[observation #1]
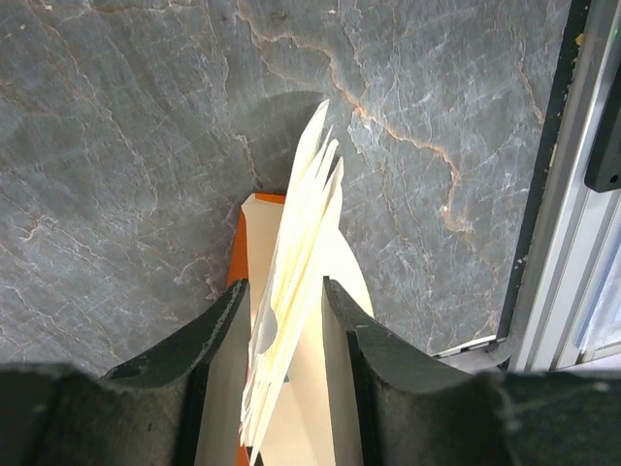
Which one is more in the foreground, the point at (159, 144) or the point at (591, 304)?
the point at (159, 144)
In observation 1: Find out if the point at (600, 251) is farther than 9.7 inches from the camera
yes
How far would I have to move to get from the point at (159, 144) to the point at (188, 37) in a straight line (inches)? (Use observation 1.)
2.2 inches
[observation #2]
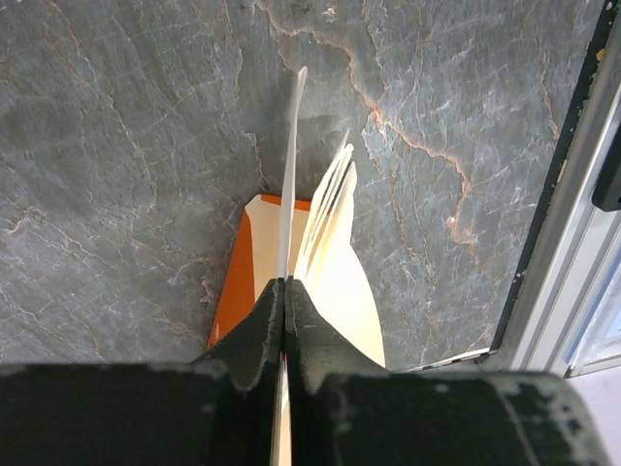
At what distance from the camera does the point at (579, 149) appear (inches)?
10.9 inches
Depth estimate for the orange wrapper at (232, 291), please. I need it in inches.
9.5 inches
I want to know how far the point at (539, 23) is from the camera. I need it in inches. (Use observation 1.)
9.1 inches
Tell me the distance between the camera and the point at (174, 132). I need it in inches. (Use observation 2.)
7.9 inches
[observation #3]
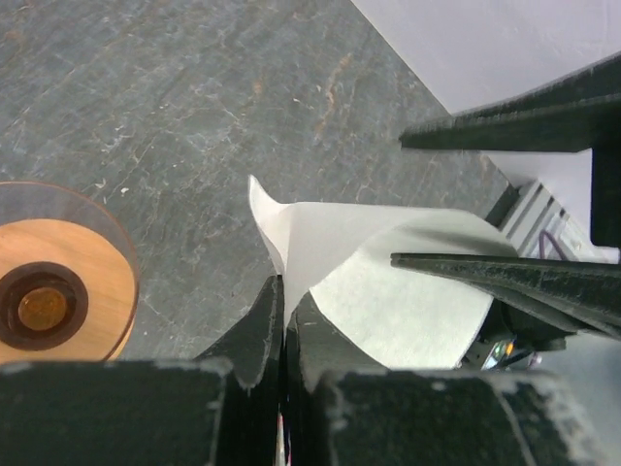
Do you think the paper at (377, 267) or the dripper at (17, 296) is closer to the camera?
the paper
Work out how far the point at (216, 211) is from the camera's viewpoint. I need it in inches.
19.2 inches
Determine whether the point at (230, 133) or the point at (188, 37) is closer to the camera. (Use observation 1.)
the point at (188, 37)
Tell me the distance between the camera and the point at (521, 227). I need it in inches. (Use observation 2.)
11.7 inches
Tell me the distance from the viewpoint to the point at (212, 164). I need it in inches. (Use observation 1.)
9.0 inches
